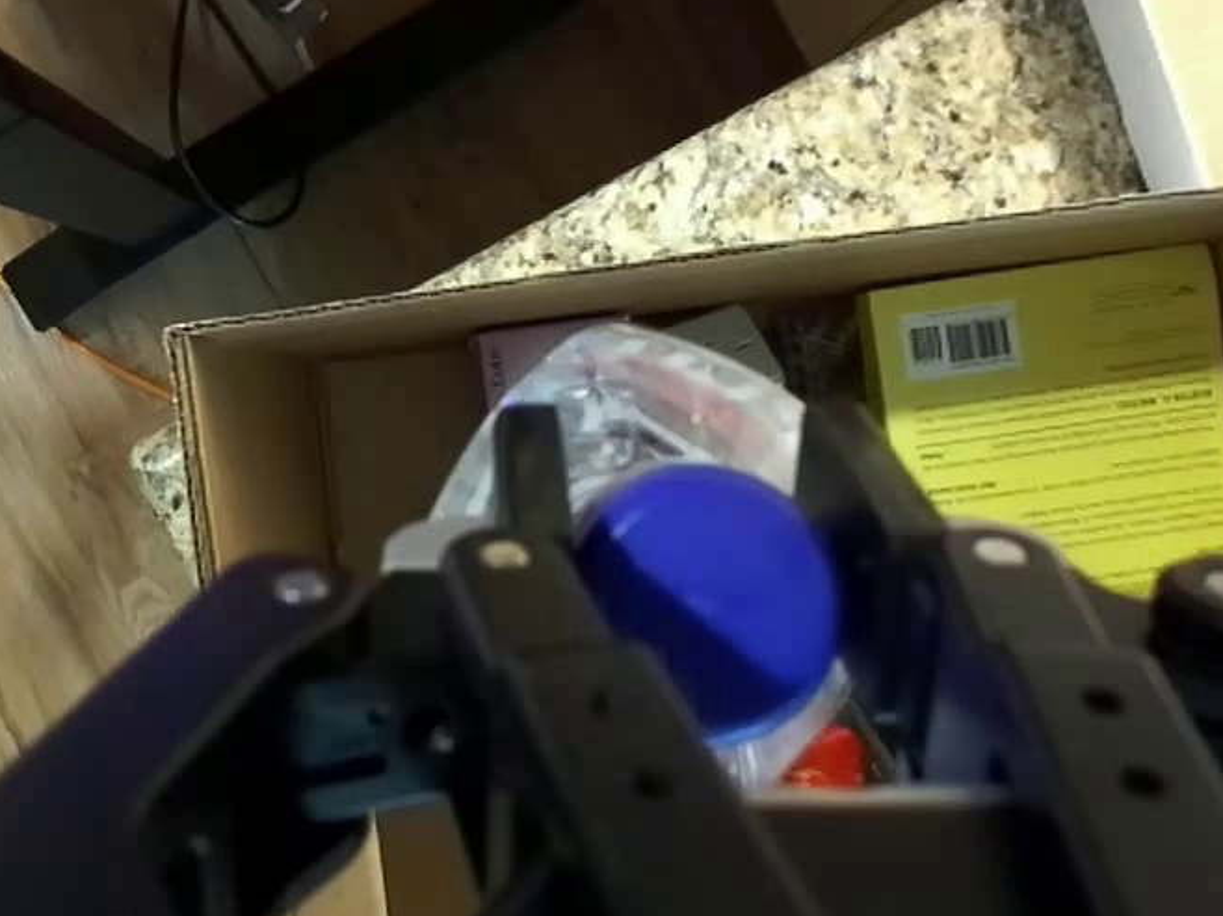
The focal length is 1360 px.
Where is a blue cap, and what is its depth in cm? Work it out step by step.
Location: (703, 560)
Opposite edges: (630, 480), (812, 693)
Size in the image = sqrt((812 - 630)^2 + (693 - 480)^2) = 280 px
Real size: about 2.9 cm
Depth = focal length * real size / size in the image = 1360 * 2.9 / 280 = 14.1 cm
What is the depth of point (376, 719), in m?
0.118
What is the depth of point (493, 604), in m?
0.118
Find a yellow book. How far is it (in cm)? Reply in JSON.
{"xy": [1051, 368], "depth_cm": 55.6}
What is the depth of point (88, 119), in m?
0.982
